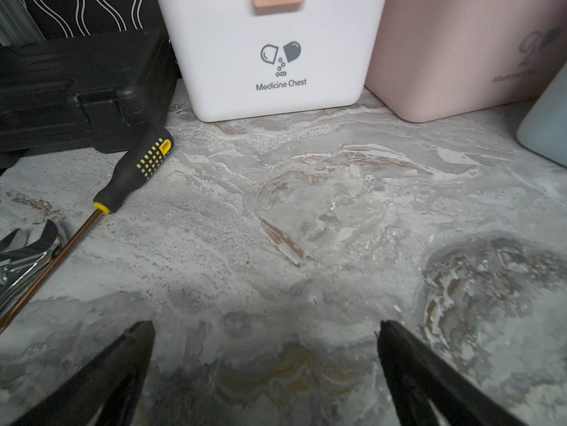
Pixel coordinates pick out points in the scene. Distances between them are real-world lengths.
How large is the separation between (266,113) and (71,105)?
0.634ft

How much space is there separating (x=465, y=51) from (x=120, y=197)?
331mm

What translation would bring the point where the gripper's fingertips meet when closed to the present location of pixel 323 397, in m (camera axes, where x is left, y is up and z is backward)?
(-0.026, -0.042, -0.030)

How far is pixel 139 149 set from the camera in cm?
21.0

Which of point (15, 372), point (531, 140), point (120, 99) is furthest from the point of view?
point (531, 140)

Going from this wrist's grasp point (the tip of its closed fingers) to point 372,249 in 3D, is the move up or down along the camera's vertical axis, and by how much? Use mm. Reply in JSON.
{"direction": "up", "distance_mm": 22}

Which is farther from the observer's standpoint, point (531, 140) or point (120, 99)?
point (531, 140)

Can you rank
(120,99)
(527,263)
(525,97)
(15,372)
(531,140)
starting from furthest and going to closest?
(525,97)
(531,140)
(120,99)
(527,263)
(15,372)

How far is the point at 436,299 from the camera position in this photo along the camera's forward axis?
0.519 feet

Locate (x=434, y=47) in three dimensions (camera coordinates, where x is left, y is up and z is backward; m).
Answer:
(-0.135, 0.139, -0.217)

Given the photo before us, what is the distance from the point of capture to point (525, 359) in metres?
0.14

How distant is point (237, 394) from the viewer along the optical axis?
0.13 metres

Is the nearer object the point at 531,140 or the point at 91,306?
the point at 91,306

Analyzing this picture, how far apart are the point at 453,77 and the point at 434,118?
1.68 inches

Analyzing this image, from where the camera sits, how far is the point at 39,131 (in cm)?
22.1

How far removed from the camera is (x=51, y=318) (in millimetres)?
148

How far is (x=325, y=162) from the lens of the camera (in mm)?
235

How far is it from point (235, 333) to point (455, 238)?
6.61 inches

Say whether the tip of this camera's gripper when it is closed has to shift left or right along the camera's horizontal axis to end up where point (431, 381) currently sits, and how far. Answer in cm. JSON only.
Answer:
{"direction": "right", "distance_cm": 5.1}

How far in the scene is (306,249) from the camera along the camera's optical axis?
0.585 feet

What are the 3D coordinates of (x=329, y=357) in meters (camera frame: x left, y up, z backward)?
(-0.025, -0.075, -0.138)

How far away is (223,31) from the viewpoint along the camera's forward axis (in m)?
0.21

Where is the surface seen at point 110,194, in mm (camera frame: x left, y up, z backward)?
(149, 15, -193)

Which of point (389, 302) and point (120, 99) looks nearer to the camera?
point (389, 302)

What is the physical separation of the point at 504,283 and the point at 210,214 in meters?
0.21

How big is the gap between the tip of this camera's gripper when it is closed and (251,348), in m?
0.05
